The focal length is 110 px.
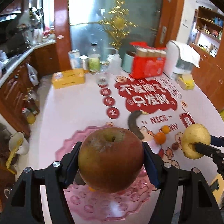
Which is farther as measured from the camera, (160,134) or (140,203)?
(160,134)

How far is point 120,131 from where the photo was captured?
0.10 meters

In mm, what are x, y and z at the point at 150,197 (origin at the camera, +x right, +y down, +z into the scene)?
(124, 265, 235)

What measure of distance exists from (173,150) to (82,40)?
761 millimetres

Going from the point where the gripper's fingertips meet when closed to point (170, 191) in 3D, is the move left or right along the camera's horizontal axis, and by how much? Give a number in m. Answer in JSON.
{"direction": "right", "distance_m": 0.040}

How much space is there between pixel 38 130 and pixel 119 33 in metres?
1.37

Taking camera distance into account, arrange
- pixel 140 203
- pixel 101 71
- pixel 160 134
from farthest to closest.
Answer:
pixel 101 71 → pixel 160 134 → pixel 140 203

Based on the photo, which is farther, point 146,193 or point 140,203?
point 146,193

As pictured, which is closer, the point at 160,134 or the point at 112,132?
the point at 112,132

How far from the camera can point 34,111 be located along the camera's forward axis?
1.21 metres

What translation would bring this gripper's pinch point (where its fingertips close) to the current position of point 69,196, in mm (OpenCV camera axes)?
(-107, 172, 62)

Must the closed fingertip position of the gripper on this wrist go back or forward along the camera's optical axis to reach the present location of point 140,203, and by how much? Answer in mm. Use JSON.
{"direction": "forward", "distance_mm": 50}

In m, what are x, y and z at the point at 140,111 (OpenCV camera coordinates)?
(0.118, -0.003, 0.431)

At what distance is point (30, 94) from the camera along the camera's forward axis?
1.18 metres

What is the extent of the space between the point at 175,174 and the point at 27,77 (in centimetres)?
186.1

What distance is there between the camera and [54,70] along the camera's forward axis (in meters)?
1.82

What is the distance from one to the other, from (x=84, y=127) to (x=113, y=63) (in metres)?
0.42

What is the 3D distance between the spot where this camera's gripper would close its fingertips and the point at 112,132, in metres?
0.03

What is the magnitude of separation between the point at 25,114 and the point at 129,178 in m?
1.48

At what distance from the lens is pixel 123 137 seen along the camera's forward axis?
0.318 feet

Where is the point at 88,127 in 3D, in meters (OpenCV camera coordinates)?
(-0.070, 0.045, 0.307)

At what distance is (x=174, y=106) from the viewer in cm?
50.7

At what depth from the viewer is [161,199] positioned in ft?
0.14

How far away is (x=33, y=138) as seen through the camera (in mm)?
1037

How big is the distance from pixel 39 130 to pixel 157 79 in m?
1.41

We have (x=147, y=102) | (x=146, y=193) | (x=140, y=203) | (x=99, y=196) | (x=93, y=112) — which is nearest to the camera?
(x=140, y=203)

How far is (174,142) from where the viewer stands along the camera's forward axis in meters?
0.34
